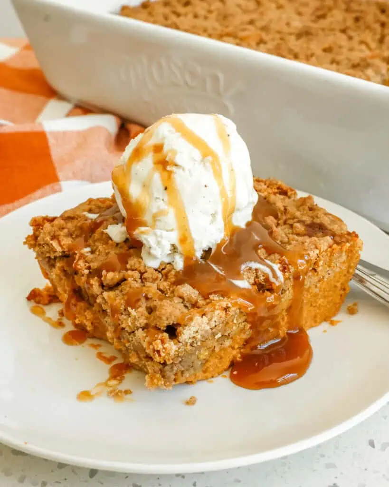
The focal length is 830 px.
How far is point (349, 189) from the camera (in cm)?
36.2
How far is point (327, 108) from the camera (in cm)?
34.5
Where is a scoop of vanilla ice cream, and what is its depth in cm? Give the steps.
Pixel: (189, 183)
Edges: (156, 267), (213, 115)
Size in the image = √((213 − 156)² + (267 − 115)²) = 162 px
Physical size ≈ 5.5 cm
Depth = focal length × physical size ÷ size in the image = 830 × 5.5 ÷ 162 = 28.2 cm
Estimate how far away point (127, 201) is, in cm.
28.4
